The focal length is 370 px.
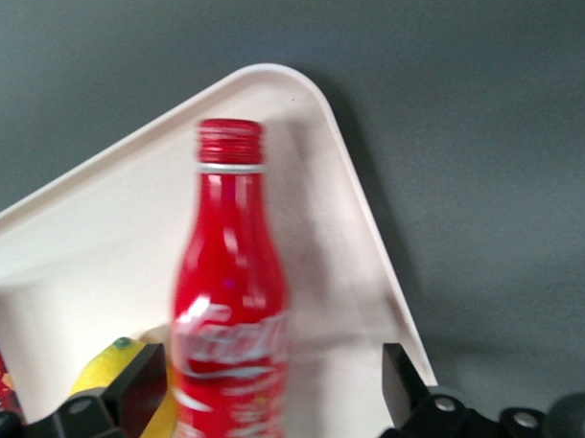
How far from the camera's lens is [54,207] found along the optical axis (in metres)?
0.23

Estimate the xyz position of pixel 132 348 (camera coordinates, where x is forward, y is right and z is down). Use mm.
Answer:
(192, -84, 68)

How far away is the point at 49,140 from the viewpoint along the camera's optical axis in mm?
228

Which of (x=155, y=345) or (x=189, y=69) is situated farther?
(x=189, y=69)

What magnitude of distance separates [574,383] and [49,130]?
0.30m

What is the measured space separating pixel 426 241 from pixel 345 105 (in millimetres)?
71

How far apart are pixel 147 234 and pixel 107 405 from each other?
0.12m

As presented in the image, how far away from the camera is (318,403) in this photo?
188mm

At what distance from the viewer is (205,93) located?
7.23 inches

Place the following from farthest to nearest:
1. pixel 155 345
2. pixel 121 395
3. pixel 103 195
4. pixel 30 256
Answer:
pixel 30 256, pixel 103 195, pixel 155 345, pixel 121 395

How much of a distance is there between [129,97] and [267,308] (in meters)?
0.14

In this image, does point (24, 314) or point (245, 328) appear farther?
point (24, 314)

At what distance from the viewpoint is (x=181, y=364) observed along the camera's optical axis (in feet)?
0.50

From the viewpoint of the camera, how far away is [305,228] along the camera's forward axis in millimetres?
180

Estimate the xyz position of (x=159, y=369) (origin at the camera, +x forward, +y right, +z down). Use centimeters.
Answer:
(13.4, -4.9, 5.5)

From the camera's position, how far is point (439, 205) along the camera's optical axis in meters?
0.16

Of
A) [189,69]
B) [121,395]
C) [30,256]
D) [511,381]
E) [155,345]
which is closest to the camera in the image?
[121,395]

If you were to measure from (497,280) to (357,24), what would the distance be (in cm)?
12.8

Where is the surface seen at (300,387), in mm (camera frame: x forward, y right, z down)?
(191, 4, 88)

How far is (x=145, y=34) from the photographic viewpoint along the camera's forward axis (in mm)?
198

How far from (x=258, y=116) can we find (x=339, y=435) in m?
0.17

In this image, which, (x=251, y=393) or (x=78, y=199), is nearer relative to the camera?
(x=251, y=393)

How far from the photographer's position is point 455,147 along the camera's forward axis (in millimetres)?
157
